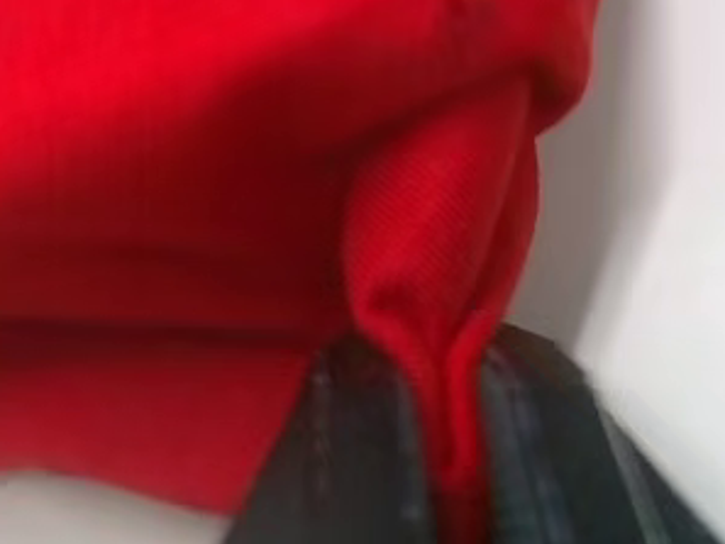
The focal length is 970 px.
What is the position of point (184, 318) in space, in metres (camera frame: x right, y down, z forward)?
(-0.018, 0.005, 0.096)

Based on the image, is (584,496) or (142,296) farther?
(142,296)

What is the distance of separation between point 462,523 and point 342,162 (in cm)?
3.2

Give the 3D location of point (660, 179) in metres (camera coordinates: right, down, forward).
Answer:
(0.032, -0.010, 0.105)

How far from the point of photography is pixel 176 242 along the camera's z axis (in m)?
0.087

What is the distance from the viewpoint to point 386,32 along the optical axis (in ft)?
0.257

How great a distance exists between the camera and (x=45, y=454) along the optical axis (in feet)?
0.330

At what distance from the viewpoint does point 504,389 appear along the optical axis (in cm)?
7.4

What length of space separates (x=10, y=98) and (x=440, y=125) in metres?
0.038

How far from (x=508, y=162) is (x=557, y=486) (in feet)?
0.094

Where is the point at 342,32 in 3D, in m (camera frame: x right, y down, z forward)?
(-0.002, -0.019, 0.078)

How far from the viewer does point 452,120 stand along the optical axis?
0.080 m

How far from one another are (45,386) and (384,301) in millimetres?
42

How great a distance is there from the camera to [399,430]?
7.0cm

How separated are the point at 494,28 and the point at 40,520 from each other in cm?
7.3

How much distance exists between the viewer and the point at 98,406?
98mm

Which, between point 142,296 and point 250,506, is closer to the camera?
point 250,506

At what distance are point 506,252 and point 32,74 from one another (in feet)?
0.146

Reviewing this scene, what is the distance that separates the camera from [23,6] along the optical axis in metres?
0.088

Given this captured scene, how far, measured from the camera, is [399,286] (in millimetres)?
79
